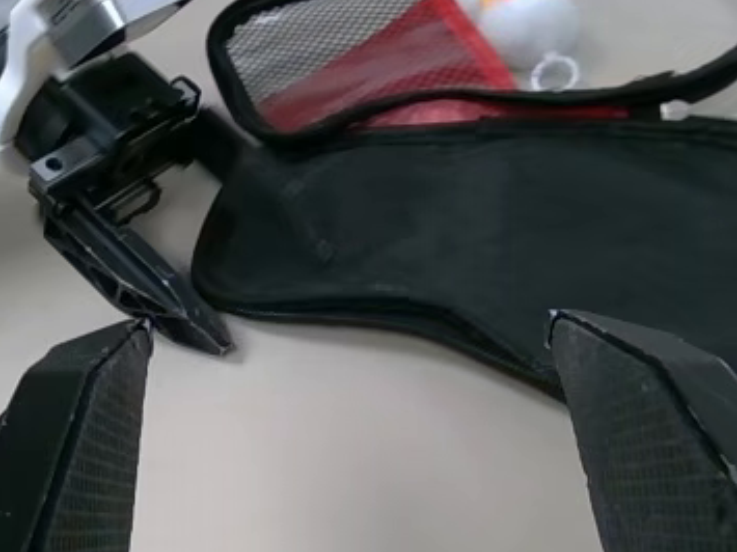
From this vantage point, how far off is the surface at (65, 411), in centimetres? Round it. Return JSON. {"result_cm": 7}
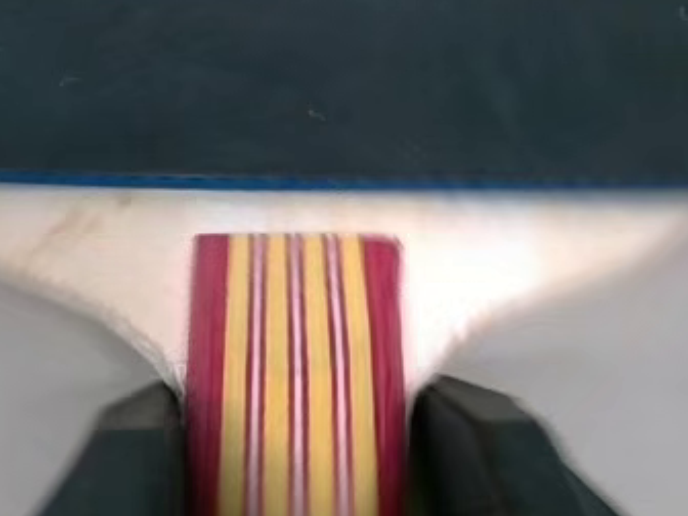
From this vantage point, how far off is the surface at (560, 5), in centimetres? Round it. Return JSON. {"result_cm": 12}
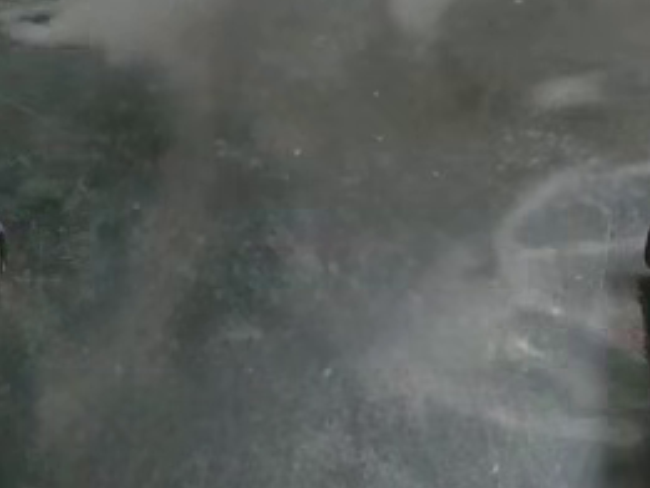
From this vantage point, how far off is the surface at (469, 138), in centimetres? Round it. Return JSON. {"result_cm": 12}
